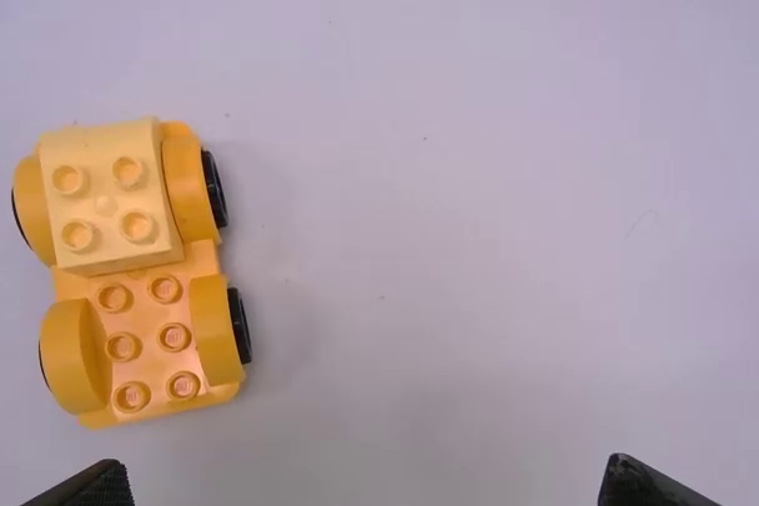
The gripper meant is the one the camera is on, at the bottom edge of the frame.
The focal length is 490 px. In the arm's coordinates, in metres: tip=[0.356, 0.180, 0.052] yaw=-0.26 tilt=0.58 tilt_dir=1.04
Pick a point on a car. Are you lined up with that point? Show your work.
Car: pixel (136, 267)
Where the gripper would land: (323, 422)
Error right in the image ≈ -0.060 m
Error up in the image ≈ 0.052 m
Image right, in the arm's axes = (cos(yaw), sin(yaw)) = (cos(-0.26), sin(-0.26)) = (0.966, -0.257)
Image up, in the arm's axes = (-sin(yaw), cos(yaw)) = (0.257, 0.966)
Move = error right × image right + error up × image up = -0.060 × (0.966, -0.257) + 0.052 × (0.257, 0.966) = (-0.045, 0.066) m
Target = tip + move = (0.356, 0.180) + (-0.045, 0.066) = (0.311, 0.246) m
Distance to move = √((-0.045)² + 0.066²) = 0.080 m
Lined up (within 0.02 m)? 0.080 ≥ 0.02, so no
